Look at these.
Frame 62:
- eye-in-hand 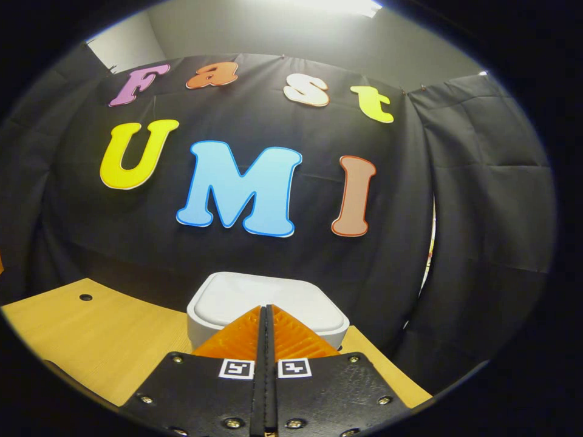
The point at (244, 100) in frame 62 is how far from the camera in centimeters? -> 54.7cm
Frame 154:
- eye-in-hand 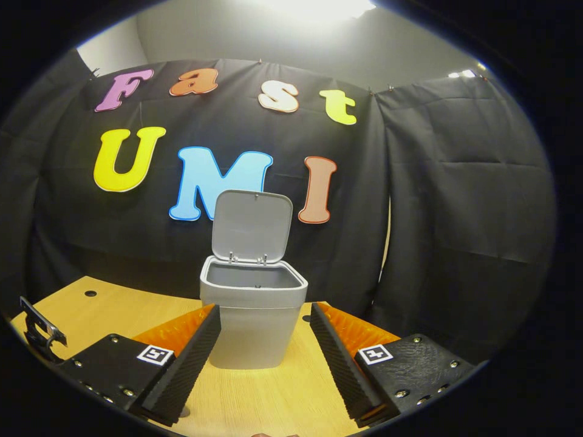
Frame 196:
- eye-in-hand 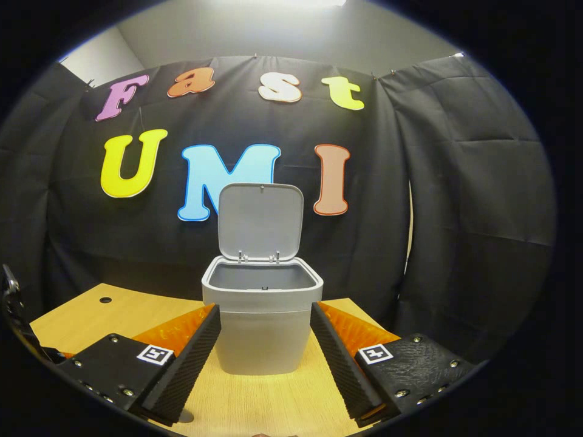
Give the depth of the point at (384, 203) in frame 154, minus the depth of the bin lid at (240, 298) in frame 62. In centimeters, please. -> 58.9cm
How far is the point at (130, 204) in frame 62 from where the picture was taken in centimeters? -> 45.4cm
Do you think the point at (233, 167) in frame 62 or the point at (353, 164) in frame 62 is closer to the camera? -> The point at (233, 167) in frame 62
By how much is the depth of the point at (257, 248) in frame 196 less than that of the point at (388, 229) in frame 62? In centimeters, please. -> 22.6cm
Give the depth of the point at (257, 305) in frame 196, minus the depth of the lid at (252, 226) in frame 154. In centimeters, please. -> -24.1cm
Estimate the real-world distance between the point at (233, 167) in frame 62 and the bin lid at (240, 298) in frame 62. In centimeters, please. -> 42.6cm
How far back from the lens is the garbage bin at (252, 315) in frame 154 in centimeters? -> 26.3cm
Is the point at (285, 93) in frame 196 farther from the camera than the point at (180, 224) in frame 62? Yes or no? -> Yes
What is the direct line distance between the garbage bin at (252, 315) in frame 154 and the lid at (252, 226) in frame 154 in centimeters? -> 25.5cm
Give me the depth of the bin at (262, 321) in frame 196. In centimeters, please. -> 23.0cm
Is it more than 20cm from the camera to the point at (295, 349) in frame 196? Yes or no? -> Yes
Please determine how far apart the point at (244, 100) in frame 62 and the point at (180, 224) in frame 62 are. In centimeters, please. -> 53.1cm
